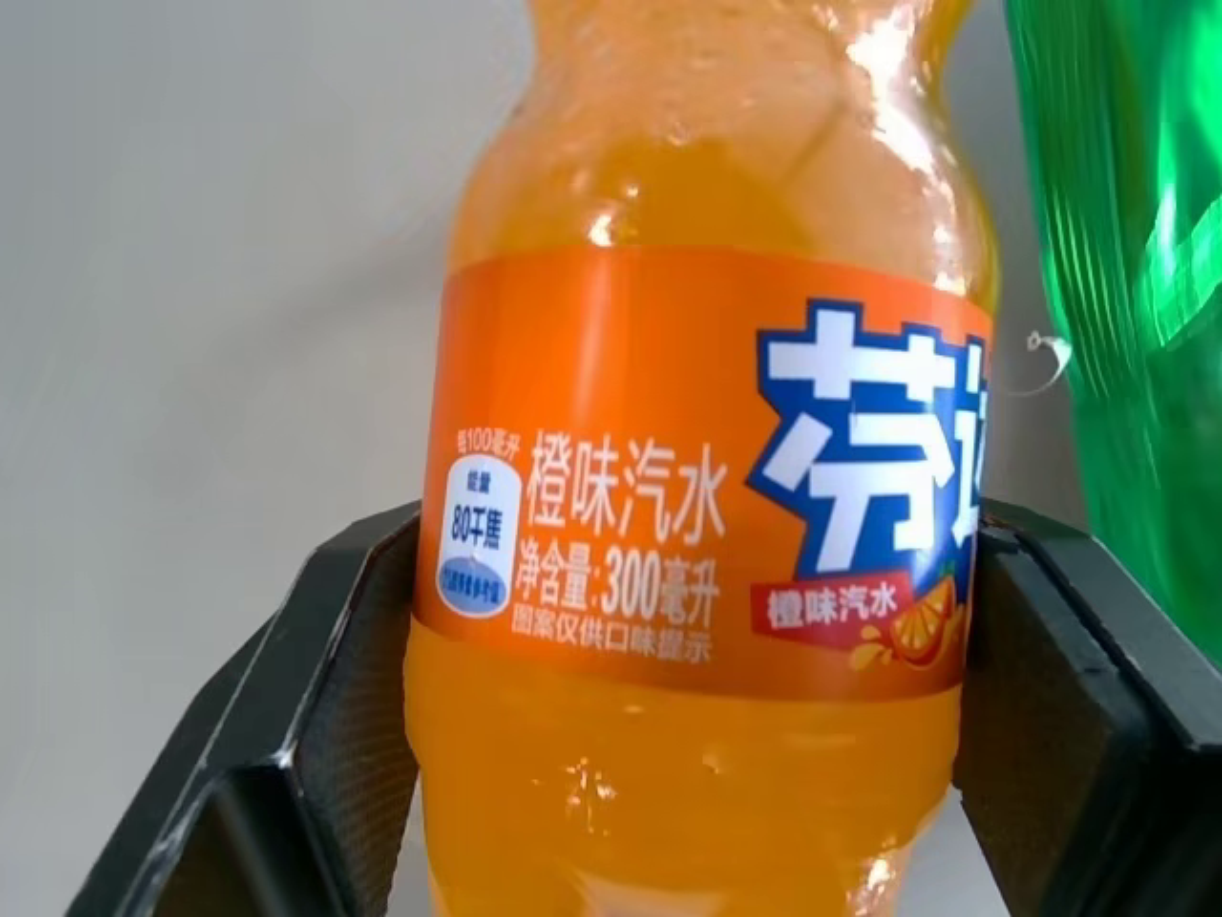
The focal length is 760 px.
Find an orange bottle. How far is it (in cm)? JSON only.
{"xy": [701, 488], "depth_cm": 6.0}
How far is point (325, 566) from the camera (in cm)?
7.3
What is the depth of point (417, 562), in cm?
7.5
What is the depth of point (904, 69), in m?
0.070
